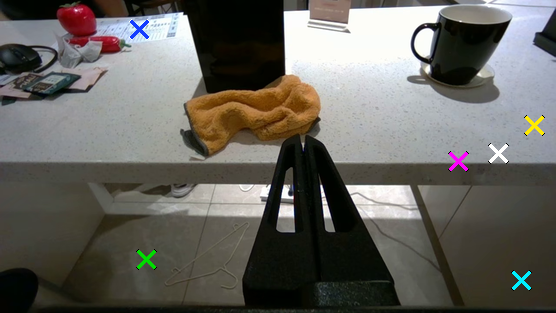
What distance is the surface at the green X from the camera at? approximately 1132 mm
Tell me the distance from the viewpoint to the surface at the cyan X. approximately 715 mm
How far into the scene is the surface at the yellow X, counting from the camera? approximately 362 mm
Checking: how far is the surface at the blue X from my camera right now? approximately 711 mm
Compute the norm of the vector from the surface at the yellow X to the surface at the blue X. approximately 826 mm
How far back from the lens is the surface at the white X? approximately 330 mm
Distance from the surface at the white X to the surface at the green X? approximately 1208 mm
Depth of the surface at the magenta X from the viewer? approximately 324 mm
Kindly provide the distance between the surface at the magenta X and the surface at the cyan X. approximately 648 mm
